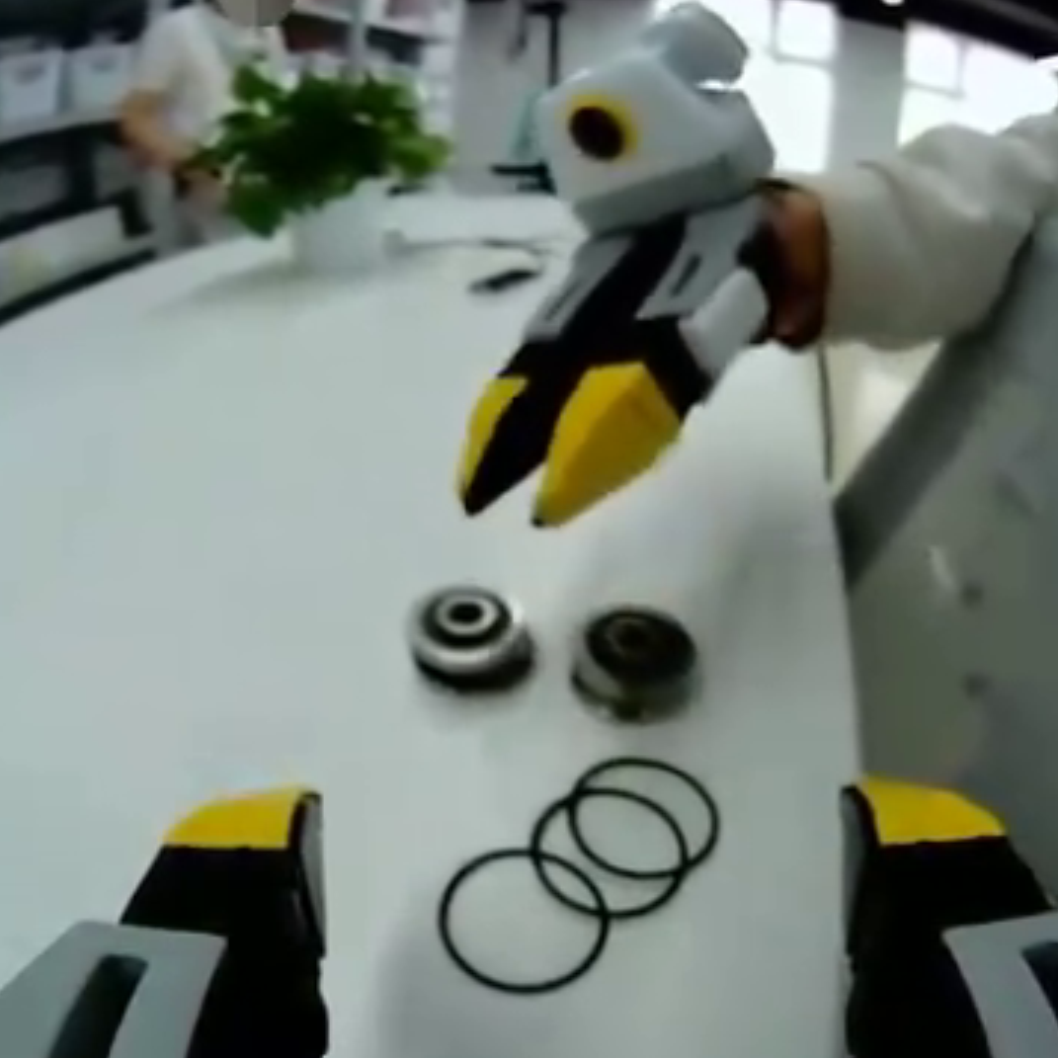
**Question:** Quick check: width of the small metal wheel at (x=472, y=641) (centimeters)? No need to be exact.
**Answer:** 4 cm

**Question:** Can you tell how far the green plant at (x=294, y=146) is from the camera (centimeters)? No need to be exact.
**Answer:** 65 cm

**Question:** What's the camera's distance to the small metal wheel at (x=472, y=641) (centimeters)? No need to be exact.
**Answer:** 20 cm

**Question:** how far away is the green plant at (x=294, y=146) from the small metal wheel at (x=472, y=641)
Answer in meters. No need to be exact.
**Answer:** 0.74 m

